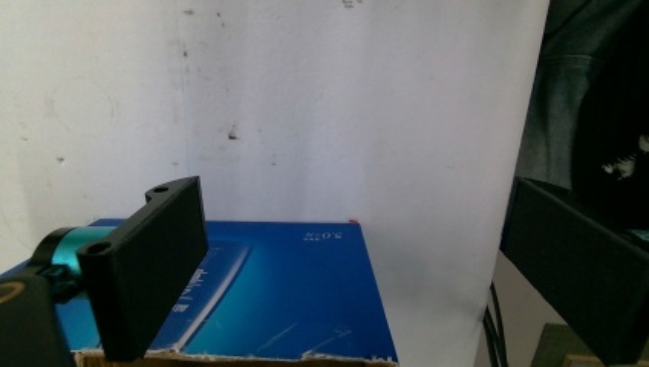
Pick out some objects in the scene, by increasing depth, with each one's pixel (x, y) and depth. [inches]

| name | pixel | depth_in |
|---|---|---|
| blue cardboard box | [264, 292] | 8.3 |
| black cable | [501, 331] | 13.5 |
| black cable | [495, 337] | 13.5 |
| black cable | [489, 335] | 13.7 |
| dark fabric clothing | [588, 118] | 15.5 |

